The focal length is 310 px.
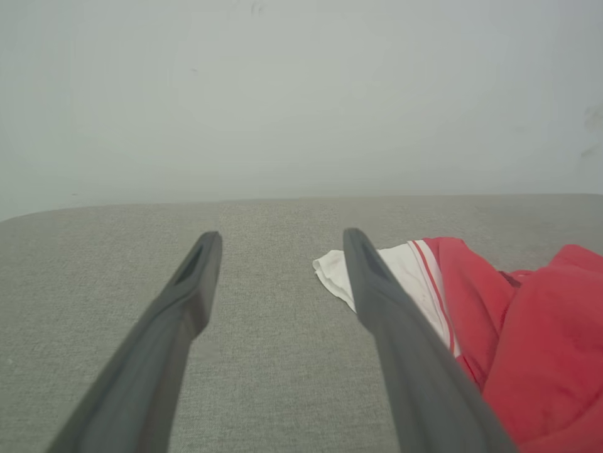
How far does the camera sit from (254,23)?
47.6 cm

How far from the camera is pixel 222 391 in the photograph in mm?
211

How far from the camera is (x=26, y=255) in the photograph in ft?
1.09

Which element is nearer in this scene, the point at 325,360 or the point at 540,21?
the point at 325,360

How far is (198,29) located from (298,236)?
0.38 metres

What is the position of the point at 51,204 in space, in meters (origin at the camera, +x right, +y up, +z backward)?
(-0.505, 0.045, -0.598)

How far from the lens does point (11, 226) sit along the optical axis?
0.39 m

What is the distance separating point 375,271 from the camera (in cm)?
8.5

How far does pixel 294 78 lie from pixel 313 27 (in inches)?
3.28

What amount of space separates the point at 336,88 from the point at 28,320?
1.733 feet

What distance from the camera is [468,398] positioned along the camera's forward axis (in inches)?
2.19

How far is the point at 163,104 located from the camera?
0.52 m

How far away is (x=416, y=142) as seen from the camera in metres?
0.61

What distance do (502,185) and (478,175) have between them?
0.07 metres

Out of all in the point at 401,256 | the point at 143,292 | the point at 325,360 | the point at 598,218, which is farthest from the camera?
the point at 598,218

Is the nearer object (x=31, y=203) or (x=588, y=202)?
(x=588, y=202)

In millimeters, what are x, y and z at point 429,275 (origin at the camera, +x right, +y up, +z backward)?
(125, -48, -303)

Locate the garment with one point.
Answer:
(575, 340)
